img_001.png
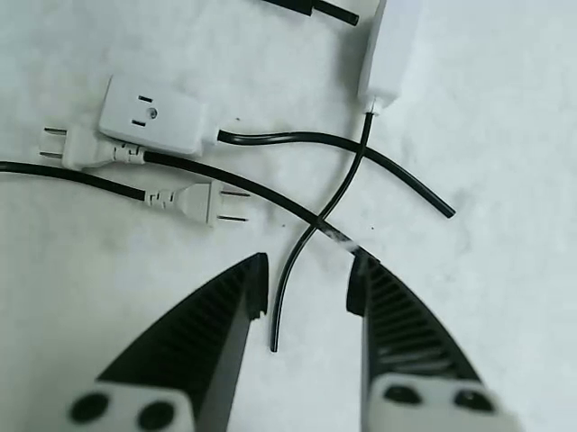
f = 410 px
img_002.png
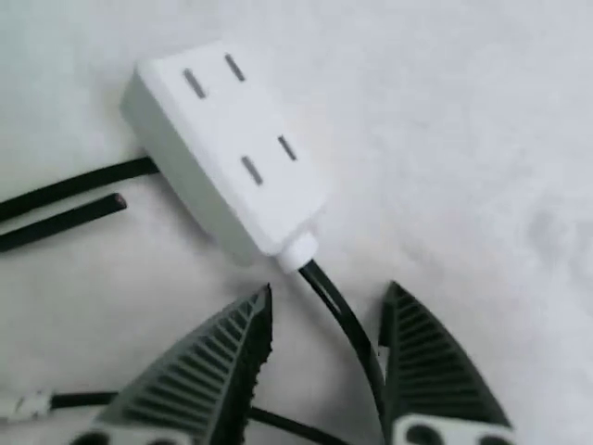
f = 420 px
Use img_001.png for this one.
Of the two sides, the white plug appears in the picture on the left.
